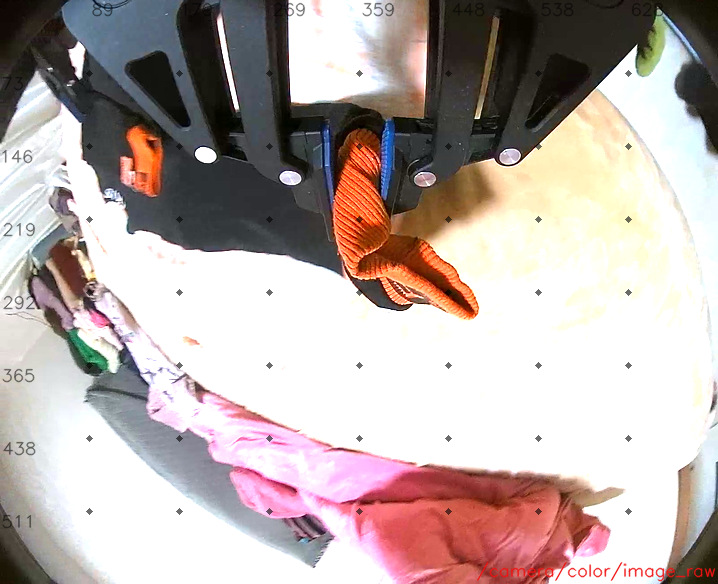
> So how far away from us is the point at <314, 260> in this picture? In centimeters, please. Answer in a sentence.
The point at <314, 260> sits about 23.3cm away.
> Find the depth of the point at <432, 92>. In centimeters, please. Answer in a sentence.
It's 4.8cm away.
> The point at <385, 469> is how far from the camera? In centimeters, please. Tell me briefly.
Roughly 54.6cm from the viewpoint.
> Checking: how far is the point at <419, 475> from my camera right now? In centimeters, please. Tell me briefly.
Roughly 50.4cm.
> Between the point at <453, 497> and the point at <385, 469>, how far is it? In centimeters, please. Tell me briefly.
Around 17.3cm, point to point.
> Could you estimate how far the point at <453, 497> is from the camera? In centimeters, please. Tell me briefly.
Approximately 43.6cm.
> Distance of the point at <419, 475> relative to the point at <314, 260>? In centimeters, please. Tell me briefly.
Just about 52.8cm.
